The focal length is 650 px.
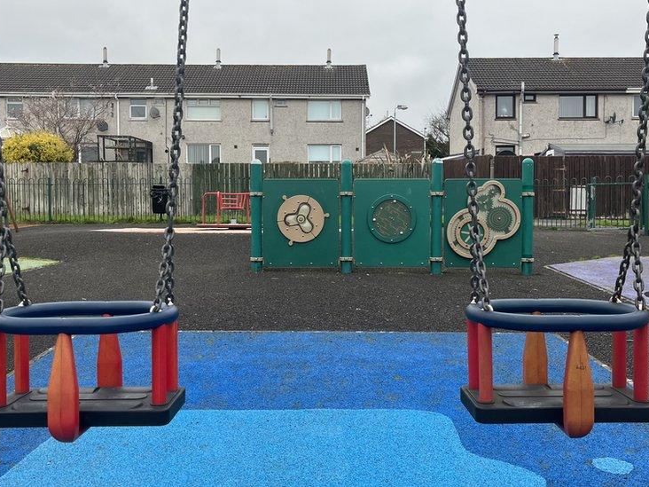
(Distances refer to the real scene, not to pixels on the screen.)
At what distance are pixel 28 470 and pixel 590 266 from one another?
29.0 ft

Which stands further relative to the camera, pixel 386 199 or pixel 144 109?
pixel 144 109

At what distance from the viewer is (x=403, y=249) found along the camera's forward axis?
30.4 ft

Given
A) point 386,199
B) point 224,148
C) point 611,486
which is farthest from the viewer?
point 224,148

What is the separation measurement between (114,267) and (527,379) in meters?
8.22

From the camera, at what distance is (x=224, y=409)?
11.2ft

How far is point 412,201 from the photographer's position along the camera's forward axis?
9.24 metres

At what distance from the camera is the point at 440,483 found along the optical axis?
251cm

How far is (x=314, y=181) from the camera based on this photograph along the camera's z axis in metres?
9.35

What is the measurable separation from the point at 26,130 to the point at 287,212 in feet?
86.7

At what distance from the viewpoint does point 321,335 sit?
202 inches

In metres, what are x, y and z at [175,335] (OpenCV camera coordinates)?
(-0.55, 0.34, 2.45)

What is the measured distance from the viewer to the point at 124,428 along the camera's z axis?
3200 mm

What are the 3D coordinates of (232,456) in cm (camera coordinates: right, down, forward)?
(-39, 91, 280)

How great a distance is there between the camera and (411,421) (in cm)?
319

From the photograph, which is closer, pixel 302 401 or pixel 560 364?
pixel 302 401

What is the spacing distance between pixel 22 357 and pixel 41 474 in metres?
0.51

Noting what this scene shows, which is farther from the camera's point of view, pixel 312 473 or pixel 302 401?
pixel 302 401

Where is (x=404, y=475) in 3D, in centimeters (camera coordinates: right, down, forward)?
(32, 92, 260)

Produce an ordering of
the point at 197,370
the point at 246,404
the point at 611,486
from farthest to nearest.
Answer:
the point at 197,370 > the point at 246,404 > the point at 611,486

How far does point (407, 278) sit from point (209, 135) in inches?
969

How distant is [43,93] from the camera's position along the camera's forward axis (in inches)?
1257

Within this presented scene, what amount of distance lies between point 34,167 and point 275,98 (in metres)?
12.2
